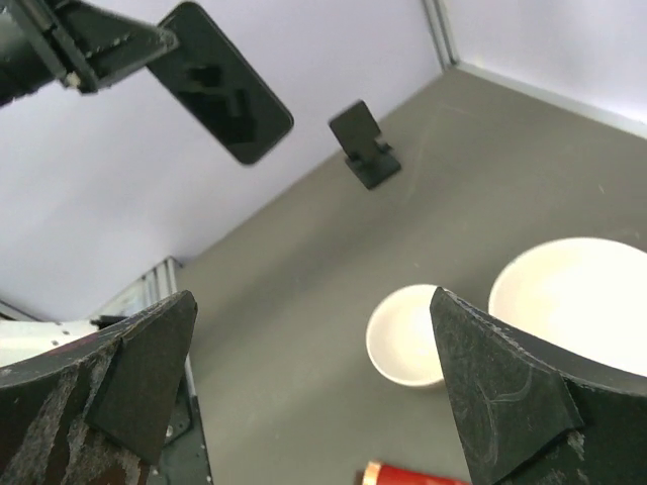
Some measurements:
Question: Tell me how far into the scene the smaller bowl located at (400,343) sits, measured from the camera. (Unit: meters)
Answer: ~0.465 meters.

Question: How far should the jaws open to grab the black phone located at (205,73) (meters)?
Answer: ~0.073 meters.

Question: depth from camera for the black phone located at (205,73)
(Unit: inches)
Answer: ~14.9 inches.

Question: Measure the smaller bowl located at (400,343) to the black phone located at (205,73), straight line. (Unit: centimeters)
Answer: ~35.7 centimeters.

